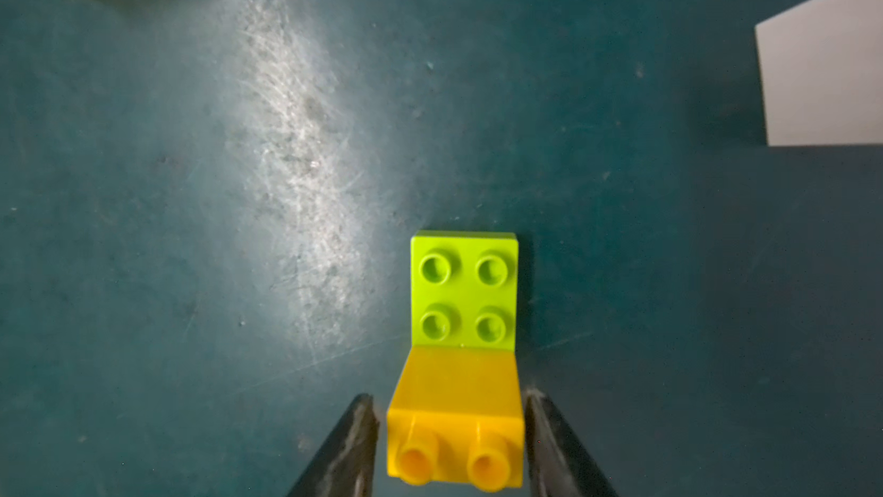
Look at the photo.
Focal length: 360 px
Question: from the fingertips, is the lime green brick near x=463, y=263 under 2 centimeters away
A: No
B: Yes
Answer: A

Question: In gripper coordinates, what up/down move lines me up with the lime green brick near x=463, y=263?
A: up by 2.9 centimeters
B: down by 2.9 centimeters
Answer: A

